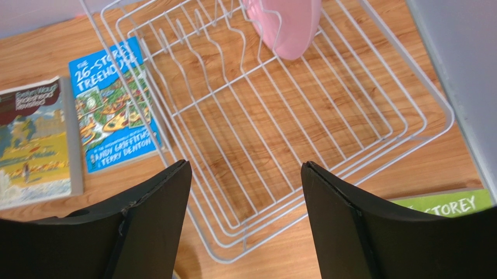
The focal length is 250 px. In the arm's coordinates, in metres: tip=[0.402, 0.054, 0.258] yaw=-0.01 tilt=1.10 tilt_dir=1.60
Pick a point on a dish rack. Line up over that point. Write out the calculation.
Dish rack: at (261, 113)
Where the gripper would land: (257, 183)
Error right in the image ~ 0.008 m
Error up in the image ~ 0.111 m
Image right, in the arm's axes = (cos(yaw), sin(yaw)) = (cos(-0.01), sin(-0.01)) = (1.000, -0.010)
Image up, in the arm's axes = (-sin(yaw), cos(yaw)) = (0.010, 1.000)
Move = error right * image right + error up * image up = 0.008 * (1.000, -0.010) + 0.111 * (0.010, 1.000) = (0.009, 0.111) m
New position = tip + move = (0.402, 0.054) + (0.009, 0.111) = (0.411, 0.165) m
Length of the move = sqrt(0.009**2 + 0.111**2) = 0.111 m
Lined up before the move (within 0.02 m)? 0.111 >= 0.02, so no
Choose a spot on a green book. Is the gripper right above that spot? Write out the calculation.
Green book: at (461, 202)
Where the gripper would land: (257, 183)
Error right in the image ~ 0.274 m
Error up in the image ~ -0.028 m
Image right, in the arm's axes = (cos(yaw), sin(yaw)) = (cos(-0.01), sin(-0.01)) = (1.000, -0.010)
Image up, in the arm's axes = (-sin(yaw), cos(yaw)) = (0.010, 1.000)
Move = error right * image right + error up * image up = 0.274 * (1.000, -0.010) + (-0.028) * (0.010, 1.000) = (0.274, -0.031) m
New position = tip + move = (0.402, 0.054) + (0.274, -0.031) = (0.676, 0.023) m
Length of the move = sqrt(0.274**2 + (-0.031)**2) = 0.276 m
Lined up (within 0.02 m)? 0.276 >= 0.02, so no
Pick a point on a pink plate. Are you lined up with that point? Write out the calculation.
Pink plate: at (299, 12)
Where the gripper would land: (257, 183)
Error right in the image ~ 0.056 m
Error up in the image ~ 0.194 m
Image right, in the arm's axes = (cos(yaw), sin(yaw)) = (cos(-0.01), sin(-0.01)) = (1.000, -0.010)
Image up, in the arm's axes = (-sin(yaw), cos(yaw)) = (0.010, 1.000)
Move = error right * image right + error up * image up = 0.056 * (1.000, -0.010) + 0.194 * (0.010, 1.000) = (0.058, 0.193) m
New position = tip + move = (0.402, 0.054) + (0.058, 0.193) = (0.460, 0.247) m
Length of the move = sqrt(0.058**2 + 0.193**2) = 0.202 m
Lined up (within 0.02 m)? 0.202 >= 0.02, so no
